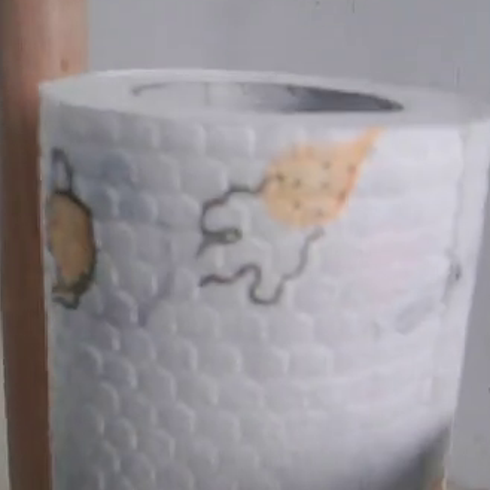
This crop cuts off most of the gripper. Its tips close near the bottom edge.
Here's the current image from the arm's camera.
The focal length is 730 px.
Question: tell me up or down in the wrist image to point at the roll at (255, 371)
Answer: up

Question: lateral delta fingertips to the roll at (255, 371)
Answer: right by 0.5 cm

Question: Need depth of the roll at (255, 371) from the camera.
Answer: ~10.3 cm

